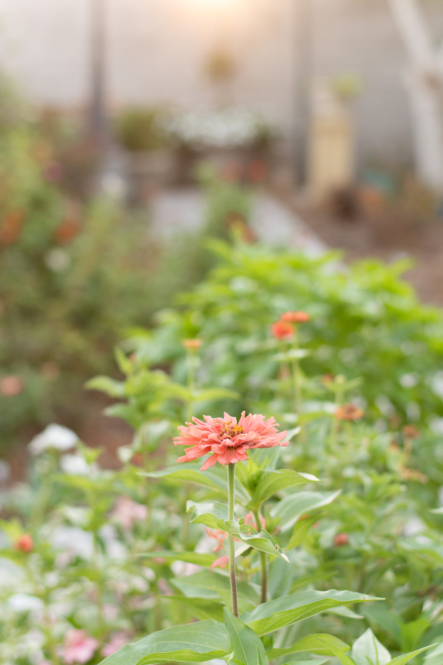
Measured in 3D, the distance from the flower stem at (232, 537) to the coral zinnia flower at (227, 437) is 73 millimeters.
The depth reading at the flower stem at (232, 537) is 689 millimeters.
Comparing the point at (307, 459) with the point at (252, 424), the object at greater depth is the point at (307, 459).
